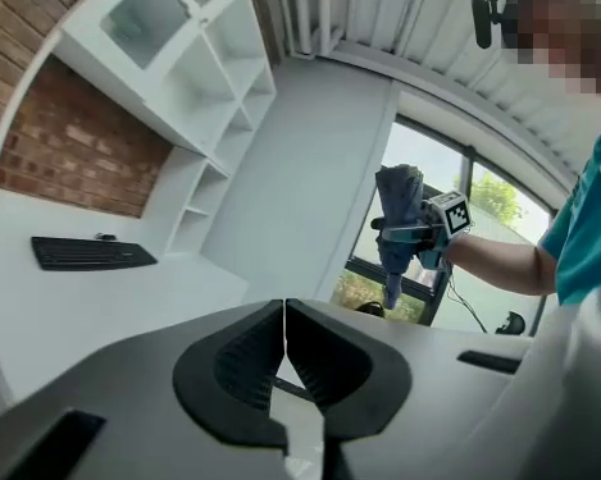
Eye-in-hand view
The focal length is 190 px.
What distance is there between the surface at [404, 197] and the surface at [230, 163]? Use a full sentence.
A straight line from the surface at [404, 197] to the surface at [230, 163] would be 0.97 m long.
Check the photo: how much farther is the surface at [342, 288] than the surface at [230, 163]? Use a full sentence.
The distance from the camera to the surface at [342, 288] exceeds that to the surface at [230, 163] by 0.62 m.
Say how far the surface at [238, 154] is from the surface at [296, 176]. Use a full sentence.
The distance from the surface at [238, 154] to the surface at [296, 176] is 0.46 m.
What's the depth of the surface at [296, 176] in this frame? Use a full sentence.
The distance between the lens and the surface at [296, 176] is 1.34 m.
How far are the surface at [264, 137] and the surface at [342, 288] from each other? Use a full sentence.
The distance of the surface at [264, 137] from the surface at [342, 288] is about 1.40 m.
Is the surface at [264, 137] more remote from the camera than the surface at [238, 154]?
Yes
